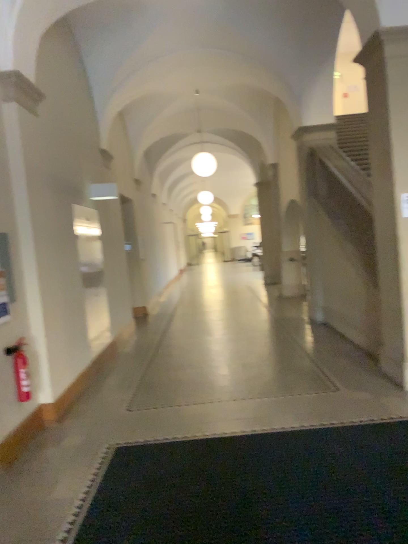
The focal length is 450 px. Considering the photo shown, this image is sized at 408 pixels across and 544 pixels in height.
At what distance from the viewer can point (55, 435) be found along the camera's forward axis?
12.9ft

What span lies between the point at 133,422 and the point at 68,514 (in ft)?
4.40

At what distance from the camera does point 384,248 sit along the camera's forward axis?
4465 millimetres

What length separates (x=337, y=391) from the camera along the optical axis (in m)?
4.27

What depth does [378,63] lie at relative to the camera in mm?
4172

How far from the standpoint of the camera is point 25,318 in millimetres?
4004

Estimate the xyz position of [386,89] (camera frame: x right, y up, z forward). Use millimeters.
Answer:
(1683, 1620, 4109)

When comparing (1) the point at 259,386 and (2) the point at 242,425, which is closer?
(2) the point at 242,425

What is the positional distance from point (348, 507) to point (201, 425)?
1.55 m

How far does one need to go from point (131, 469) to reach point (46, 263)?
218cm

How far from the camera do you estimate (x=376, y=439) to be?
3254 mm

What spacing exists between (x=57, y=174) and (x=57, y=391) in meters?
2.29

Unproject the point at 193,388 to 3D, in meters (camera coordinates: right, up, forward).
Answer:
(-0.10, -1.29, 4.73)

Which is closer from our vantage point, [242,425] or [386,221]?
[242,425]

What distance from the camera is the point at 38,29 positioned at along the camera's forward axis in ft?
14.6

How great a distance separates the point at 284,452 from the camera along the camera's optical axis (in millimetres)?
3213

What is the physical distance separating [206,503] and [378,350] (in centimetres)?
300

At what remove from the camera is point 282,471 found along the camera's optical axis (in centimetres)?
296

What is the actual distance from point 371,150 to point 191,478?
345cm

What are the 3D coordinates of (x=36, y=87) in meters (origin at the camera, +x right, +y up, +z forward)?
(-1.66, 1.78, 4.47)
